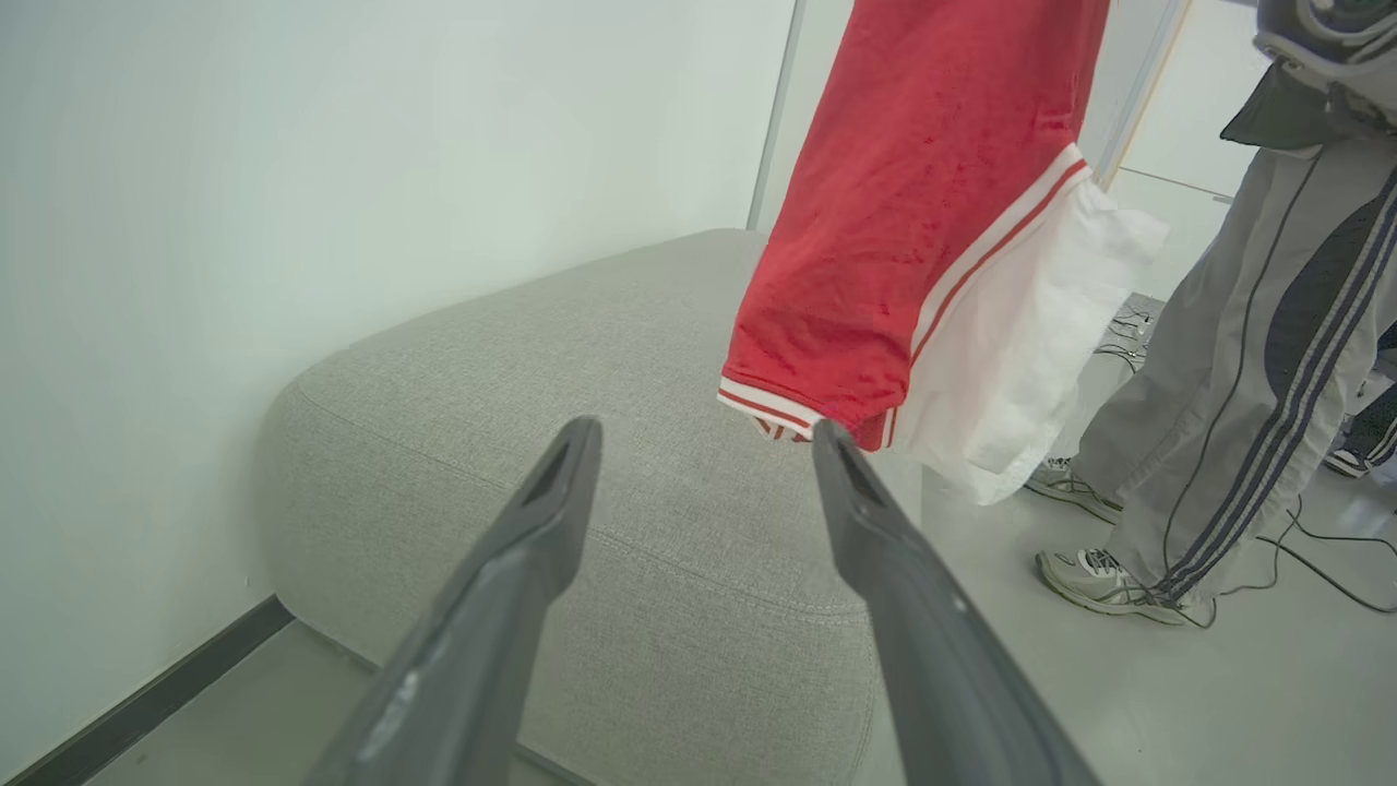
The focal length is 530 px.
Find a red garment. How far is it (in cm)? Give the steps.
Pixel: (939, 162)
Edges: (797, 164), (1010, 245)
Apparent size = sqrt((1010 - 797)^2 + (245 - 164)^2) = 228 px
Real size: about 11.4 cm
Depth = focal length * real size / apparent size = 530 * 11.4 / 228 = 26.5 cm
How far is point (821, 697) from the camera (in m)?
0.328
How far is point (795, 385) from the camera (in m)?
0.302
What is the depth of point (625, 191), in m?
0.937
